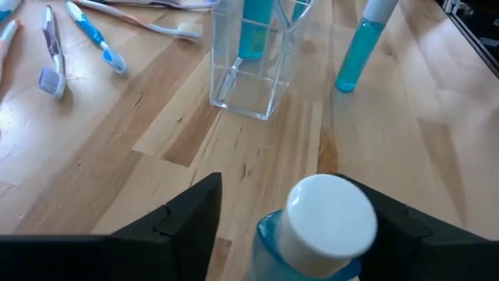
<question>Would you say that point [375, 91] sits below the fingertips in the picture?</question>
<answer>No.</answer>
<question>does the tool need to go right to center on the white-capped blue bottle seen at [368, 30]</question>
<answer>Yes.</answer>
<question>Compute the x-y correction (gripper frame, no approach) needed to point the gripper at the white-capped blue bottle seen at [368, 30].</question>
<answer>10.2 cm to the right and 7.4 cm up.</answer>
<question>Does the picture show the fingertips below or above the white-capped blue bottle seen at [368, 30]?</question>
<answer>Below.</answer>
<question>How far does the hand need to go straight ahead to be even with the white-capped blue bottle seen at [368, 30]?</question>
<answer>Approx. 16.7 cm.</answer>
